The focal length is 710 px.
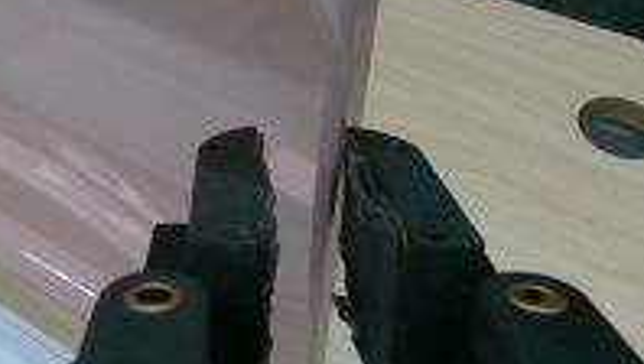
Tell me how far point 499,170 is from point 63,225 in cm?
27.2

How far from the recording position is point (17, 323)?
21.0 cm

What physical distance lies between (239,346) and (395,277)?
0.061ft

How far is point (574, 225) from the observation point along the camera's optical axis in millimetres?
396

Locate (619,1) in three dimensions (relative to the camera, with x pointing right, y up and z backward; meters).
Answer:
(0.607, 0.374, -1.512)

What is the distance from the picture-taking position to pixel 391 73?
461 millimetres

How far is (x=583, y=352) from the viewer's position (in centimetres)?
6.5

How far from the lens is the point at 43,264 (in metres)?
0.218

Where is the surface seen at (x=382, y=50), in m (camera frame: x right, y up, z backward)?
(0.039, 0.088, -0.475)

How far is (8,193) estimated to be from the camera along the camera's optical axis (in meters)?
0.217

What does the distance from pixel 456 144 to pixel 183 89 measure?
0.284m

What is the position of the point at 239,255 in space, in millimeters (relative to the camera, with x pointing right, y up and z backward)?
(-9, -8, -75)

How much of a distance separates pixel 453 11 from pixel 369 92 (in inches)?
4.03

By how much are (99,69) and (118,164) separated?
0.109 feet

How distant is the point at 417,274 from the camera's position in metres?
0.076

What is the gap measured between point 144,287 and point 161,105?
0.369 ft

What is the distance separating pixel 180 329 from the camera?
6.4 cm

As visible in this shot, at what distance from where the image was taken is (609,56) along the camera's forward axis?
18.82 inches
